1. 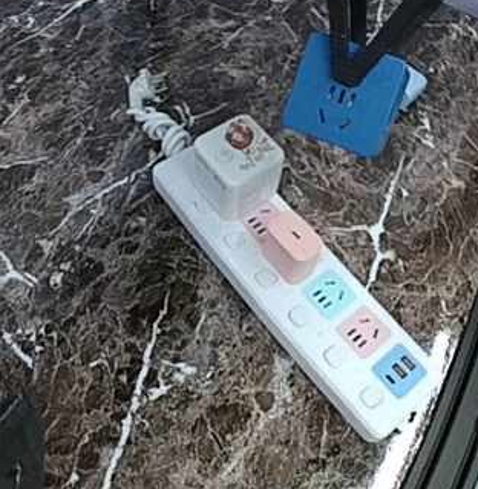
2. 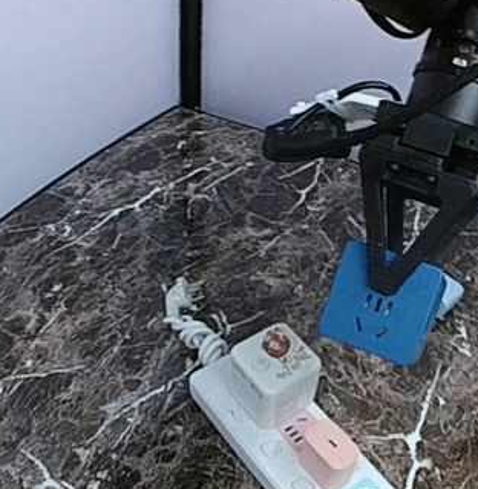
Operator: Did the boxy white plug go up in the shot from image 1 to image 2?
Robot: no
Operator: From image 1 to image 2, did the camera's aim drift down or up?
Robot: up
